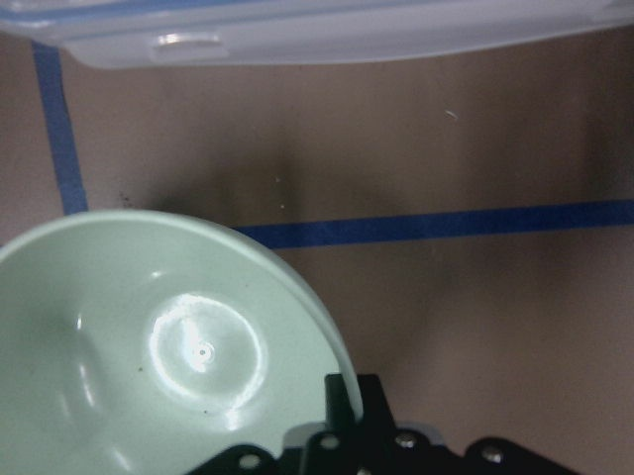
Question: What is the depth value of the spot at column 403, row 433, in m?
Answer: 0.11

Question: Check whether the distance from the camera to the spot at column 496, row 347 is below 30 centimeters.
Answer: yes

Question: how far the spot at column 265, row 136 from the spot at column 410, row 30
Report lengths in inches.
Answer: 3

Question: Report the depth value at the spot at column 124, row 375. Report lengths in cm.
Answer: 18

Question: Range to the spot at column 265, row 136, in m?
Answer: 0.17

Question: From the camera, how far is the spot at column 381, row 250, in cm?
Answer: 18

